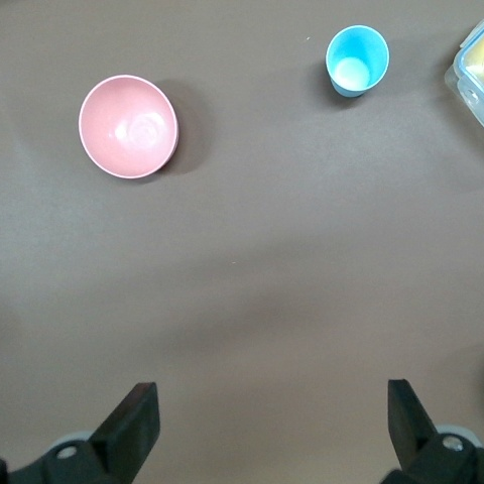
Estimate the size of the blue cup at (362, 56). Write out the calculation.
Actual span ≈ 8.4 cm
Edges: (329, 73), (387, 44)
Span in the image = √((387 - 329)² + (73 - 44)²) = 65 px
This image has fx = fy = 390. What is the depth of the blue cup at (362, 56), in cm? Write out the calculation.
Distance = focal length · actual span / span in the image = 390 · 8.4 / 65 = 50.4 cm
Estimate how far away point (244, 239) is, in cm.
59.2
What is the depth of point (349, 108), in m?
0.558
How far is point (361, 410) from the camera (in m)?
0.625
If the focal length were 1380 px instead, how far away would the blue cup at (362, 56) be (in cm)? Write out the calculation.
Distance = focal length · actual span / span in the image = 1380 · 8.4 / 65 = 178.3 cm
